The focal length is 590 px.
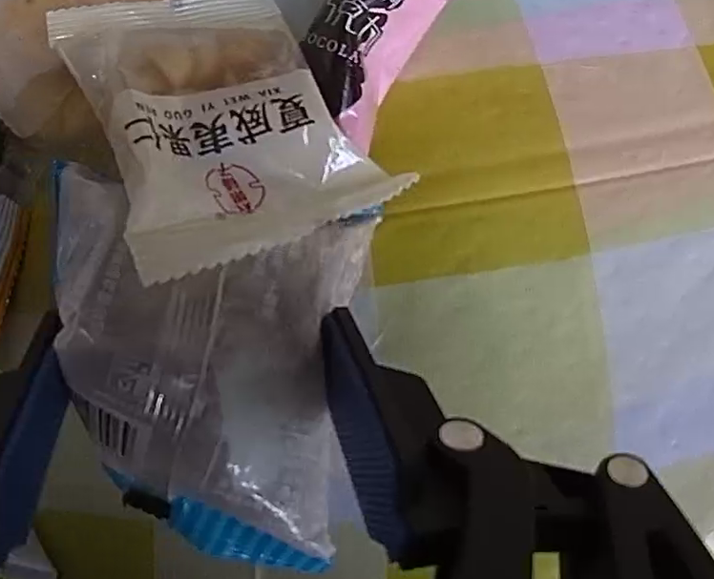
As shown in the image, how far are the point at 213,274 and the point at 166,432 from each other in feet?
0.111

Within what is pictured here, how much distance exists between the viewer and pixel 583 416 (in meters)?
0.136

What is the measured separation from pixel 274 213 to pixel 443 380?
0.058 meters

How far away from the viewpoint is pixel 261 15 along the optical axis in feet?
0.445

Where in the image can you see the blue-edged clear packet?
(201,364)

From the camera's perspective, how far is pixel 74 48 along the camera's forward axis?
0.390ft

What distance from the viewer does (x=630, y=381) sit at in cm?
13.7

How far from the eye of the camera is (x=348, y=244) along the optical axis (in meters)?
0.130

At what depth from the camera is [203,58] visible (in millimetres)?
125

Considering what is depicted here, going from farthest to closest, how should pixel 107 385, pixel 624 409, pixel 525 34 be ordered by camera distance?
pixel 525 34 → pixel 624 409 → pixel 107 385

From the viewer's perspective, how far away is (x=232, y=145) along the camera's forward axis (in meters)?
0.119

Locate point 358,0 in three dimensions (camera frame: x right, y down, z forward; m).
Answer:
(0.003, -0.071, 0.136)

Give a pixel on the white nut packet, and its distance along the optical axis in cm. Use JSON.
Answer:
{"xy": [211, 134], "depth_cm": 11.9}

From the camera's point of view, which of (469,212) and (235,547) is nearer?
(235,547)

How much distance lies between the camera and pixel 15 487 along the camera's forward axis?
0.241 feet

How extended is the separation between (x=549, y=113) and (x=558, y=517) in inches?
4.36

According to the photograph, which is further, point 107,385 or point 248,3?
point 248,3

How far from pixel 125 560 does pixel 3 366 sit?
6.7cm

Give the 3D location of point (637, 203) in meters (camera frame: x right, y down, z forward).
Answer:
(0.077, -0.019, 0.146)
